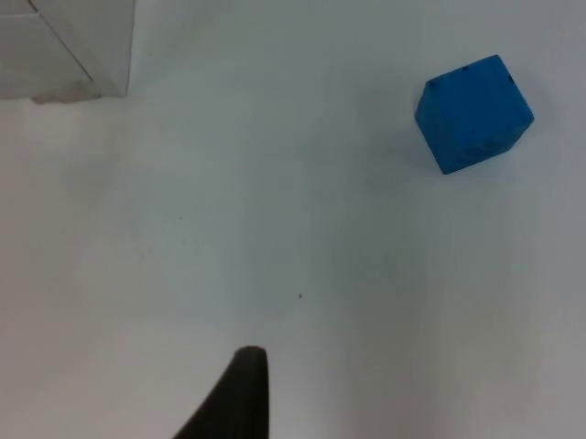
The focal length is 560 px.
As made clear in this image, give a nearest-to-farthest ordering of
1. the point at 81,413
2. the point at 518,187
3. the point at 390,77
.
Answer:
the point at 81,413 → the point at 518,187 → the point at 390,77

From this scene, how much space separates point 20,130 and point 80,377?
19.0 cm

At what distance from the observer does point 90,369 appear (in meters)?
0.366

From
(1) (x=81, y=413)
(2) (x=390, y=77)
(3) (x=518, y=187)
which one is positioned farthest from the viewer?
(2) (x=390, y=77)

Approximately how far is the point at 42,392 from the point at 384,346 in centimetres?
22.2

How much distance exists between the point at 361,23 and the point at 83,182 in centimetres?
23.8

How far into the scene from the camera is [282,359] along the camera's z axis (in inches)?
14.17

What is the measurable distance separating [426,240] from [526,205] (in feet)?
0.234

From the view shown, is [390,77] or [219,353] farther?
[390,77]

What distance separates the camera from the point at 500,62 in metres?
0.352

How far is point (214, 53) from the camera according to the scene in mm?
428

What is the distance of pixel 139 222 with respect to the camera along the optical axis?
0.393 m

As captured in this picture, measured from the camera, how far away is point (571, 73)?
40.4 centimetres

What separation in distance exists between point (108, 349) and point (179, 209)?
0.345 ft

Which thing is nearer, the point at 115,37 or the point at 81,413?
the point at 81,413

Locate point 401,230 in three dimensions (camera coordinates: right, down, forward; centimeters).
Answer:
(7.4, -0.3, 37.9)

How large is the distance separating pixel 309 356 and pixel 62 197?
0.208 metres

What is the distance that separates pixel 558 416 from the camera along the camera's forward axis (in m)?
0.340

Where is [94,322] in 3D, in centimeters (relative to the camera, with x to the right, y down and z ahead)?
(-13.2, 5.8, 37.5)

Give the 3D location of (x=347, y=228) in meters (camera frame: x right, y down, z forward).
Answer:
(0.038, -0.005, 0.382)

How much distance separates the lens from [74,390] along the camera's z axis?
363 millimetres

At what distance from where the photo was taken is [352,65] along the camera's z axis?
41.7 centimetres

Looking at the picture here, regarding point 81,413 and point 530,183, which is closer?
point 81,413
